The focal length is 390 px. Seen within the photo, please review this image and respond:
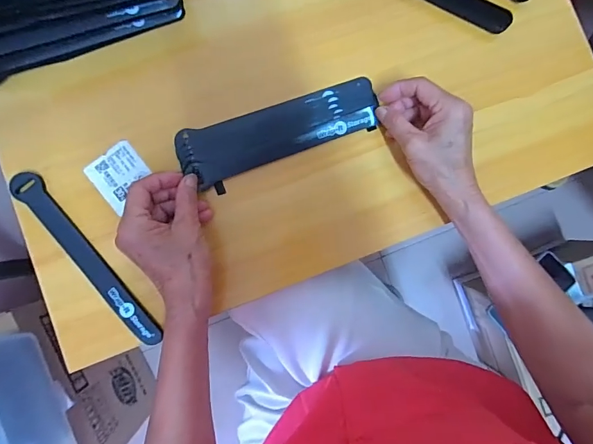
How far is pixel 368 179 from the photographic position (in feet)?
1.267

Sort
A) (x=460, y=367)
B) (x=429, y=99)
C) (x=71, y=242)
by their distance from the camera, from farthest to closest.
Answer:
(x=460, y=367), (x=71, y=242), (x=429, y=99)

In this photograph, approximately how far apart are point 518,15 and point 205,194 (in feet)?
1.225

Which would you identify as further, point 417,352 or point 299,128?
point 417,352

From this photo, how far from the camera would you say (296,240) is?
15.55 inches

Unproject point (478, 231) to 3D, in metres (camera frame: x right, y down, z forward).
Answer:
(0.160, 0.008, 0.335)

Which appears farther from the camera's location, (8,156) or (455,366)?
(455,366)

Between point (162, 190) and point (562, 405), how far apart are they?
390mm

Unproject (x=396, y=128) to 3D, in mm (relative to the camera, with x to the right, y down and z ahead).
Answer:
(92, -86, 346)

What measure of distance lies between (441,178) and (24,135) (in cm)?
39.9

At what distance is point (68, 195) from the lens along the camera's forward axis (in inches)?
15.27

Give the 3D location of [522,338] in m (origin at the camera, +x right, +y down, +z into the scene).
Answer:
(0.198, 0.101, 0.339)

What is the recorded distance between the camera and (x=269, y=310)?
0.412 metres

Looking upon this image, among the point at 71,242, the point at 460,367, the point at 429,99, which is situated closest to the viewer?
the point at 429,99

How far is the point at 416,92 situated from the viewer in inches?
13.22

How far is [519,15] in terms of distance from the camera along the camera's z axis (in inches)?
15.00

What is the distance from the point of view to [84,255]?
0.374 metres

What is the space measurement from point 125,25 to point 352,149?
25.1 centimetres

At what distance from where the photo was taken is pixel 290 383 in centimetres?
46.2

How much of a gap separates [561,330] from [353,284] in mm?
189

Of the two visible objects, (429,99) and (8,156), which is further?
(8,156)

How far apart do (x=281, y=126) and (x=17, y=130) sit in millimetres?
257

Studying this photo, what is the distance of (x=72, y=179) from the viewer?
396 millimetres
